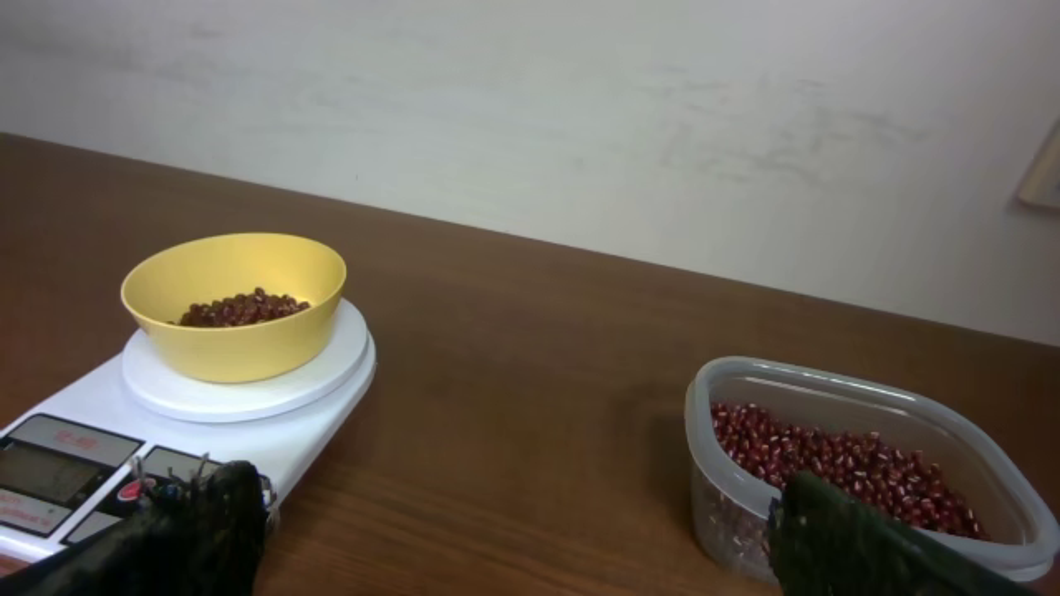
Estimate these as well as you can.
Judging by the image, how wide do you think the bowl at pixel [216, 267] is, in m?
0.109 metres
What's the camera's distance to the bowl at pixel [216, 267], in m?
0.359 metres
